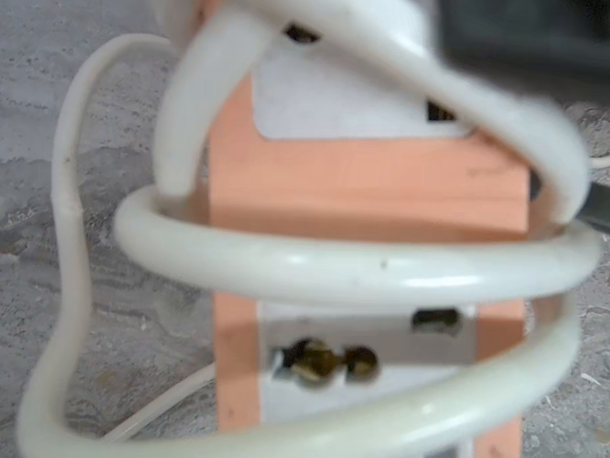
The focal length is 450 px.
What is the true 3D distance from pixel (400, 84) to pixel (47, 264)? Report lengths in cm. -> 22.7 cm
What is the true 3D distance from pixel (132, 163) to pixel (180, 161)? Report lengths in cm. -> 20.6 cm
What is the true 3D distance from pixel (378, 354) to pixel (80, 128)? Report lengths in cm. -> 24.3 cm
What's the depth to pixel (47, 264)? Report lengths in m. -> 0.239 m
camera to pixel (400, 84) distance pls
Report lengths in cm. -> 6.1 cm
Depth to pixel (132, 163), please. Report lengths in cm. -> 25.9 cm
